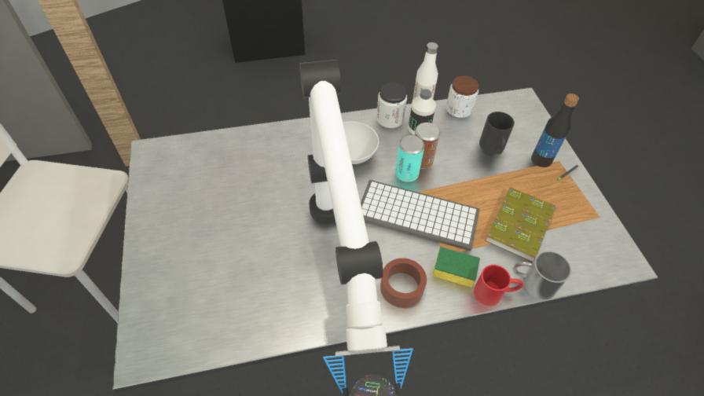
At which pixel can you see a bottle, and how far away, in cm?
(427, 71), 137.2 cm

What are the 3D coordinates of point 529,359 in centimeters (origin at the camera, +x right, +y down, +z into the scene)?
(68.8, 62.7, 188.4)

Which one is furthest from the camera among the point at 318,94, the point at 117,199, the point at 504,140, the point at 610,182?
the point at 610,182

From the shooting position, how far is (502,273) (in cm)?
110.0

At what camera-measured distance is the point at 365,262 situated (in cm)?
83.4

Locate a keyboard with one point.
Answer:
[419,214]

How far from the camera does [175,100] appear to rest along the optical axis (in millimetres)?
2725

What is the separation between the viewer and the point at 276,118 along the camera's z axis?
2.66 m

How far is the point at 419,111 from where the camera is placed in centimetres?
136.8

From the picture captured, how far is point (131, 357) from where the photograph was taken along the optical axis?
1.03 m

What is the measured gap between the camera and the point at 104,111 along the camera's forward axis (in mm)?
2140

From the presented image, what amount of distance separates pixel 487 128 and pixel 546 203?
260 millimetres

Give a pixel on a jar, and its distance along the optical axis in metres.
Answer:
(391, 105), 1.382 metres

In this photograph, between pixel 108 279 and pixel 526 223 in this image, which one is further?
pixel 108 279

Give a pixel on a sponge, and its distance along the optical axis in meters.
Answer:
(456, 266), 1.131 meters

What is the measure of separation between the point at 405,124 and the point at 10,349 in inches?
67.67

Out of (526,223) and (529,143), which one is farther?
(529,143)

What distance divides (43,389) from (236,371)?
0.70 metres

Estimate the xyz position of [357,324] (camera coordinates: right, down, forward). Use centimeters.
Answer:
(1.0, 21.2, 81.6)

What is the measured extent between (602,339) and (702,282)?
1.916 ft

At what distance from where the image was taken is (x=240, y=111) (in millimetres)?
2688
